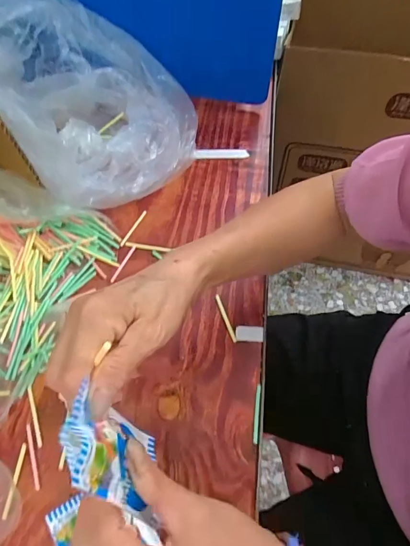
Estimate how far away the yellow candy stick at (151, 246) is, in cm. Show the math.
Edges: (125, 244), (171, 250)
True size: about 6.0 cm
Size in pixels = sqrt((171 - 125)^2 + (250 - 244)^2) = 46 px
Focal length: about 380 px
Distance = focal length * true size / size in pixels = 380 * 6.0 / 46 = 49.6 cm
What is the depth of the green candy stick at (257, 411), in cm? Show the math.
Edges: (258, 384), (255, 445)
True size: about 6.3 cm
Size in pixels = sqrt((258 - 255)^2 + (445 - 384)^2) = 61 px
Distance = focal length * true size / size in pixels = 380 * 6.3 / 61 = 39.2 cm
